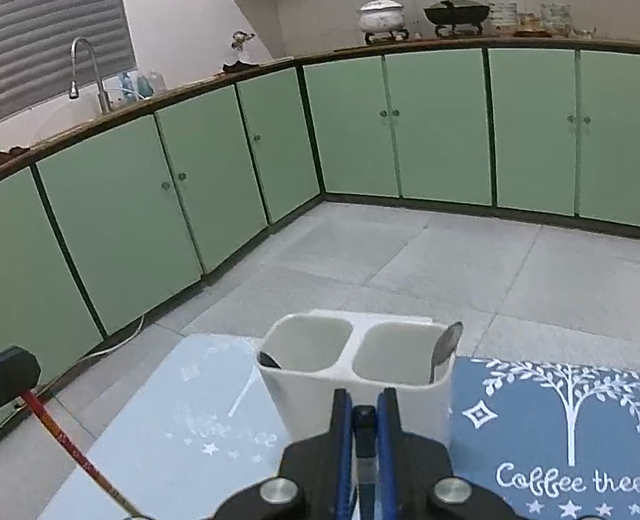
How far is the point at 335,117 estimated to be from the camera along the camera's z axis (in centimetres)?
214.5

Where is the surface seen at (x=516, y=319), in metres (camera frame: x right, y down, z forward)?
(0.591, 0.176, 1.279)

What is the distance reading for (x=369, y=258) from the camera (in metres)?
1.794

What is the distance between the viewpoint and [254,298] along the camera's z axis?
66.84 inches

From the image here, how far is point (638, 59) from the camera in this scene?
47.33 inches

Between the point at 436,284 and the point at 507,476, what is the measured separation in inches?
48.87

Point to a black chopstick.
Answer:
[366, 519]

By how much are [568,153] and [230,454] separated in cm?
166.7

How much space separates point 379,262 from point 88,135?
1.171 metres

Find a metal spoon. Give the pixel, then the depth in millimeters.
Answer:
[446, 344], 324 millimeters

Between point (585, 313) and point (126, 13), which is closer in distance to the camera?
point (585, 313)

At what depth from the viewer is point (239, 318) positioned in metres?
1.603

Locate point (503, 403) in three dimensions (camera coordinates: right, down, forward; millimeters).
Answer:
(176, 137, 399)

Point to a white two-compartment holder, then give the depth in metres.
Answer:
[303, 400], 0.338 metres

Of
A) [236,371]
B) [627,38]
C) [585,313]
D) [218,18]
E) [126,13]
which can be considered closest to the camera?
[236,371]

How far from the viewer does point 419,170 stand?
202.0 centimetres

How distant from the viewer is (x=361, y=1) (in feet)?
7.506

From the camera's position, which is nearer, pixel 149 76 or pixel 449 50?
pixel 449 50

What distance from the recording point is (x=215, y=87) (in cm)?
176.0

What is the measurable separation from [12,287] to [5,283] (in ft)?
0.091
